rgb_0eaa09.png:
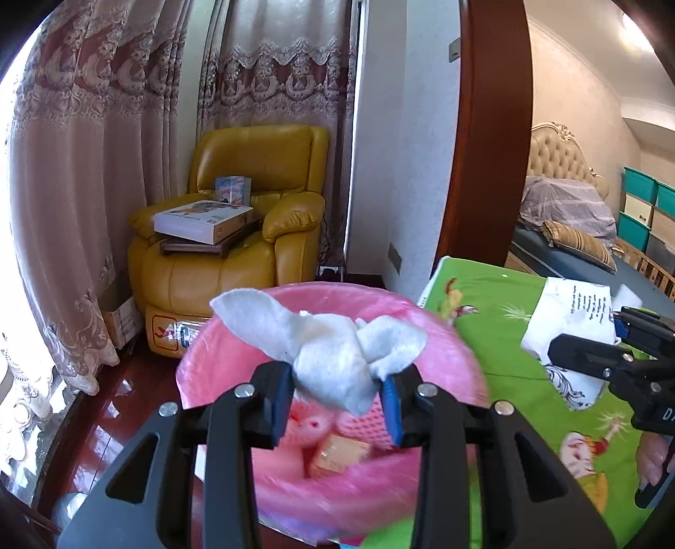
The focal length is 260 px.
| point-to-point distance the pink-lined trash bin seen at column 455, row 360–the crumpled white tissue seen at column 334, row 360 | 16.1cm |
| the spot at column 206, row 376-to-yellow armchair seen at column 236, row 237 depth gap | 83.1cm |
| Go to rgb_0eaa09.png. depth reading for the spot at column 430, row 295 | 47.3cm |
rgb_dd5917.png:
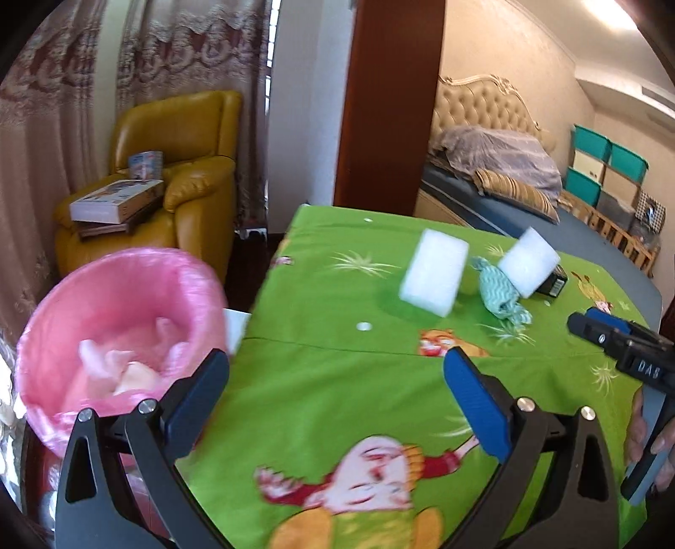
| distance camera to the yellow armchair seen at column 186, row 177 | 79.1cm |
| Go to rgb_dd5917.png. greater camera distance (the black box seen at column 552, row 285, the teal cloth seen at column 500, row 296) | The black box |
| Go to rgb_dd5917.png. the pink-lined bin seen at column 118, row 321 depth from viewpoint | 25.3cm |
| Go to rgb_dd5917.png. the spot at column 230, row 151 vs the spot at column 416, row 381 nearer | The spot at column 416, row 381 |
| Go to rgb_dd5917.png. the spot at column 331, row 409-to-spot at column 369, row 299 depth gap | 9.5cm |
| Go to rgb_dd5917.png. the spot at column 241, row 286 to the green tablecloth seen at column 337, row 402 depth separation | 118.9cm |
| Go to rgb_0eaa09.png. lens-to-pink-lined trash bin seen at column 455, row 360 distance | 20.4cm |
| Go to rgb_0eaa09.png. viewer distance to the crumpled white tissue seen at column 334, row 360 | 9.0cm |
